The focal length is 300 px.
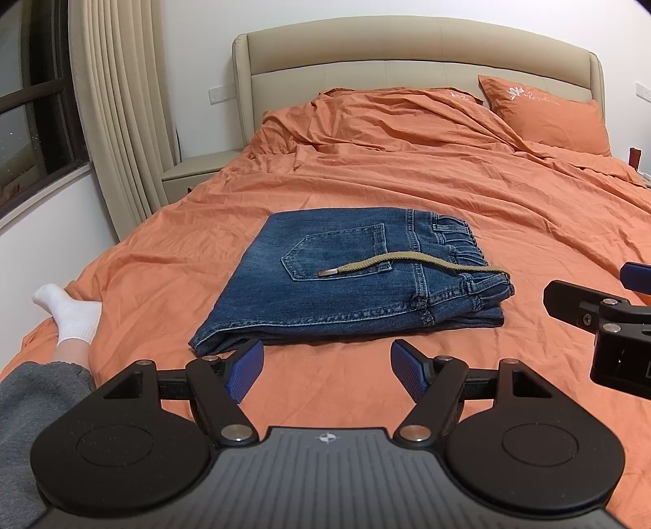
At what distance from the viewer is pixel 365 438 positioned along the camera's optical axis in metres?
0.06

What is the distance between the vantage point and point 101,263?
1.369 ft

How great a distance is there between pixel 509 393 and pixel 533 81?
1.57m

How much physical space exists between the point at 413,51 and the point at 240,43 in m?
0.79

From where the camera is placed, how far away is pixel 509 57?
93.1cm

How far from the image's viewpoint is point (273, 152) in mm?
1038

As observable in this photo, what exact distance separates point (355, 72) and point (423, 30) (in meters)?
0.38

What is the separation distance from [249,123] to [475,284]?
4.341 ft

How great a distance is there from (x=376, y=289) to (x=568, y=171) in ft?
2.76

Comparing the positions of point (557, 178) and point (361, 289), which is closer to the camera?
point (361, 289)

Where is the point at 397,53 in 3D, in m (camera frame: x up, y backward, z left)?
(0.948, -1.045, -0.322)

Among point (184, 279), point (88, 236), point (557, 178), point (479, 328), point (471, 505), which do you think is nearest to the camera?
point (471, 505)

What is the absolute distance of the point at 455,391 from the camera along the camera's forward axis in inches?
2.97

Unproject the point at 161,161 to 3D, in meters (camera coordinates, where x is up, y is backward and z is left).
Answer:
(0.576, -1.357, 0.854)

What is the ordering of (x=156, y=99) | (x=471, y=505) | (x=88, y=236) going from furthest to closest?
(x=156, y=99), (x=88, y=236), (x=471, y=505)

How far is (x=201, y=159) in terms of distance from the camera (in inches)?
57.28

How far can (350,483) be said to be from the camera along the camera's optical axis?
46mm

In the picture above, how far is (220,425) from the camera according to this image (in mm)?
61

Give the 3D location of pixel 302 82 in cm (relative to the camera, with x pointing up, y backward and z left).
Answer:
(83.9, -116.0, 9.5)

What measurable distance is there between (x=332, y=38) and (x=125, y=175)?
1.08 metres

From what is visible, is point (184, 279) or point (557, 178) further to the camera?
point (557, 178)

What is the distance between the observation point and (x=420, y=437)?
0.188 feet

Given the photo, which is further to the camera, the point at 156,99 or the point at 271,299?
the point at 156,99
